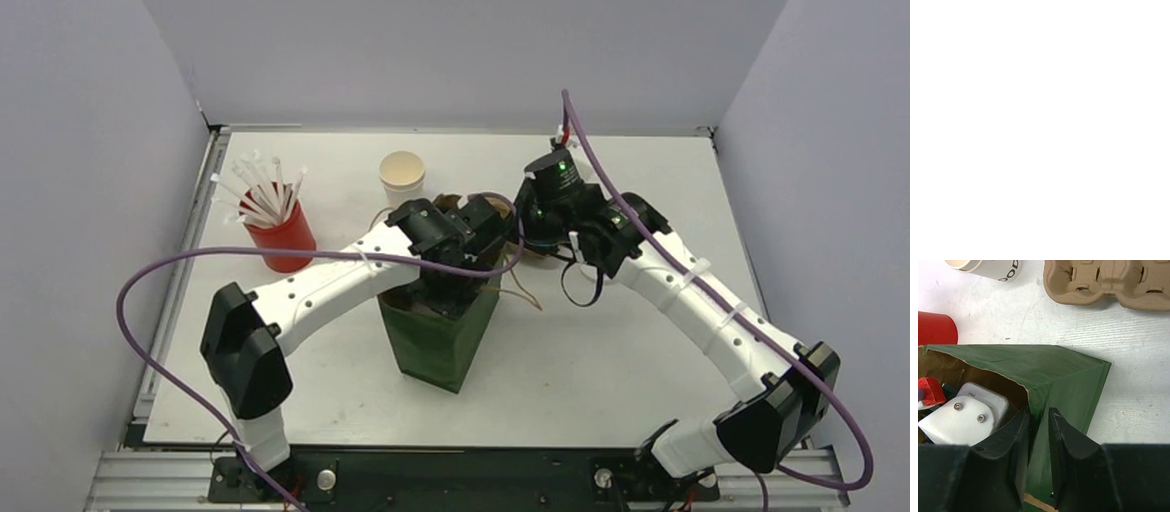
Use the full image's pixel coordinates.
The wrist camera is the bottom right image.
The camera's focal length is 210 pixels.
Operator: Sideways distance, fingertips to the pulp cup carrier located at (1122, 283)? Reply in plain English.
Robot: 112 millimetres to the right, approximately.
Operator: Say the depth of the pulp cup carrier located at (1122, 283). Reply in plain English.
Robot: It's roughly 280 millimetres from the lens.
